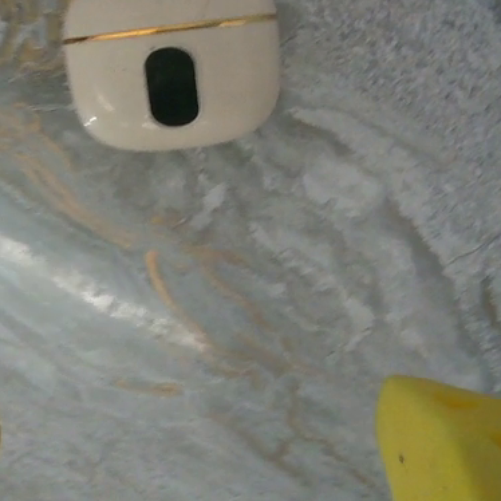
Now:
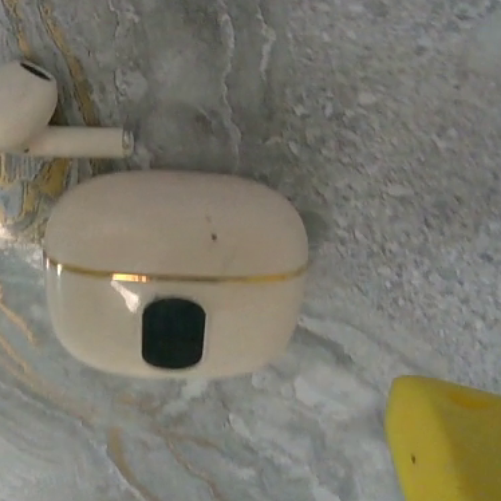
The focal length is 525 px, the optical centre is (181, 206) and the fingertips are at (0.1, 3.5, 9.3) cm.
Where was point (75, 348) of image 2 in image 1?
[96, 125]
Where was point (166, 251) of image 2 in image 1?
[153, 7]
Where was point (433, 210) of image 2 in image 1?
out of view
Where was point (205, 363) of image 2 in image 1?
[204, 116]
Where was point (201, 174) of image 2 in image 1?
out of view
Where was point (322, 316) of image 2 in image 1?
[312, 105]
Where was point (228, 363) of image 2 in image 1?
[224, 115]
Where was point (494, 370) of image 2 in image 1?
[487, 142]
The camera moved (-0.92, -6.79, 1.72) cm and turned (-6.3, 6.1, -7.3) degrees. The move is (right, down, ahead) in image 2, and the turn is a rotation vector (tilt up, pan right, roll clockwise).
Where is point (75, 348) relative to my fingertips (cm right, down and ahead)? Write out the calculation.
In image 1: (96, 125)
Lens distortion: small
With the camera's turn undone = (96, 125) rotated by (6.3, -6.1, 7.3) degrees = (50, 48)
Parallax in y = 48 - 348 = -300 px
Pixels from centre = 48 - 206 = -158 px
Depth = (focal length · move down - pixels from centre · move ahead) / parallax = (525 · (-6.79) - (-158) · 1.72) / (-300) = (-3564.75 - (-271.76)) / (-300) = -3292.99 / (-300) = 11.0 cm
Right of the camera = (x - centre x) · depth / focal length = (75 - 181) · 11.0 / 525 = -2.2 cm
Down from the camera = (y - centre y) · depth / focal length = (348 - 206) · 11.0 / 525 = 3.0 cm
Offset = (right, down, depth) - fingertips = (-2.2, 3.0, 11.0) - (0.1, 3.5, 9.3) = (-2.3, -0.5, 1.7) cm
If I closed now, would that point be between the fingertips? no
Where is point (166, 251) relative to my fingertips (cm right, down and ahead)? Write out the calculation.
In image 1: (153, 7)
Lens distortion: small
With the camera's turn undone = (153, 7) rotated by (6.3, -6.1, 7.3) degrees = (125, -70)
Parallax in y = -70 - 251 = -321 px
Pixels from centre = -70 - 206 = -276 px
Depth = (focal length · move down - pixels from centre · move ahead) / parallax = (525 · (-6.79) - (-276) · 1.72) / (-321) = (-3564.75 - (-474.72)) / (-321) = -3090.03 / (-321) = 9.6 cm
Right of the camera = (x - centre x) · depth / focal length = (166 - 181) · 9.6 / 525 = -0.3 cm
Down from the camera = (y - centre y) · depth / focal length = (251 - 206) · 9.6 / 525 = 0.8 cm
Offset = (right, down, depth) - fingertips = (-0.3, 0.8, 9.6) - (0.1, 3.5, 9.3) = (-0.4, -2.7, 0.3) cm
If I closed now, would that point be between the fingertips? no
